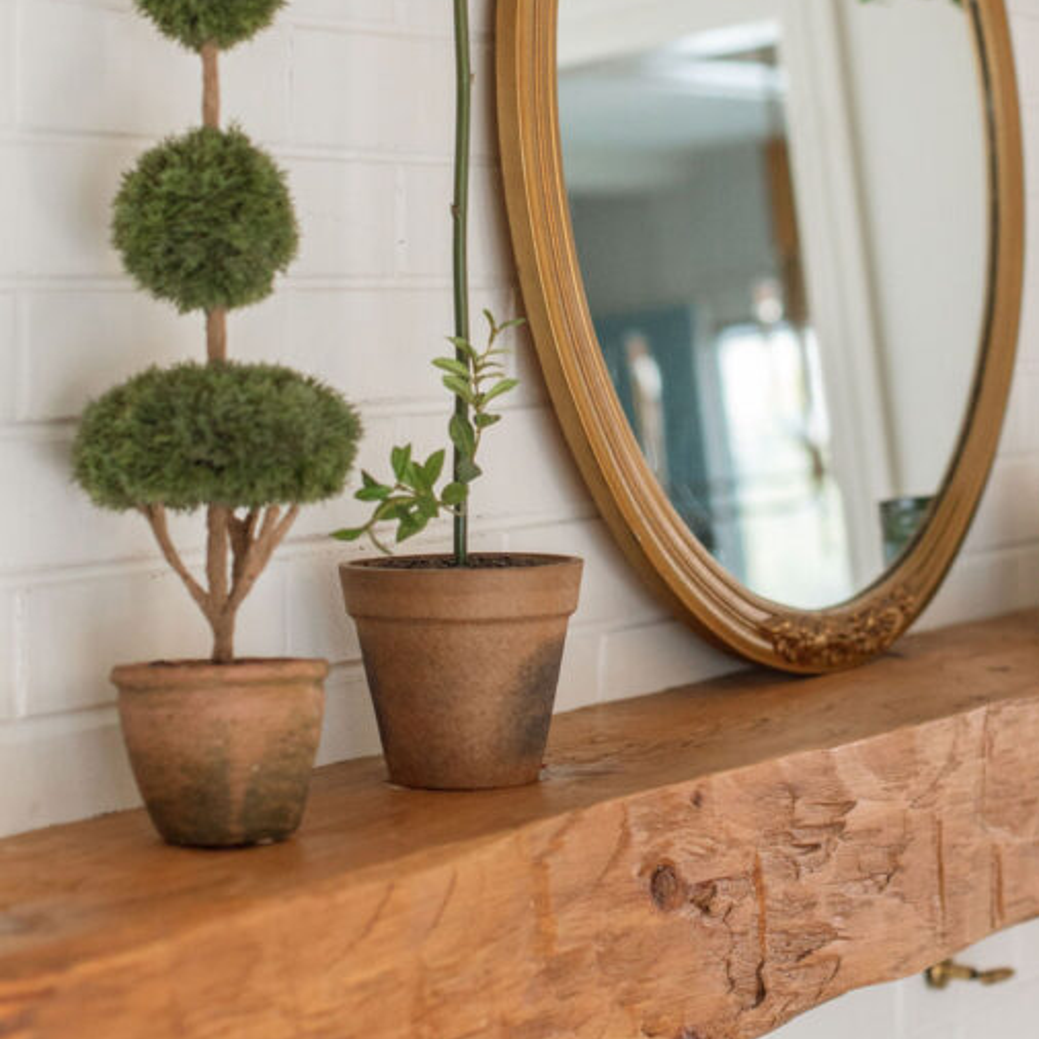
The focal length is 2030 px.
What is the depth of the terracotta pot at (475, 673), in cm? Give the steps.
Endpoints: (340, 586), (581, 586)
Physical span ≈ 13.9 cm
Apparent span = 581 − 340 = 241 px
Distance = focal length × physical span / apparent span = 2030 × 13.9 / 241 = 117.1 cm
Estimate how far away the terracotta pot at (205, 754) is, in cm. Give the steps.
Endpoints: (110, 677), (327, 677)
Physical span ≈ 11.1 cm
Apparent span = 327 − 110 = 217 px
Distance = focal length × physical span / apparent span = 2030 × 11.1 / 217 = 103.8 cm
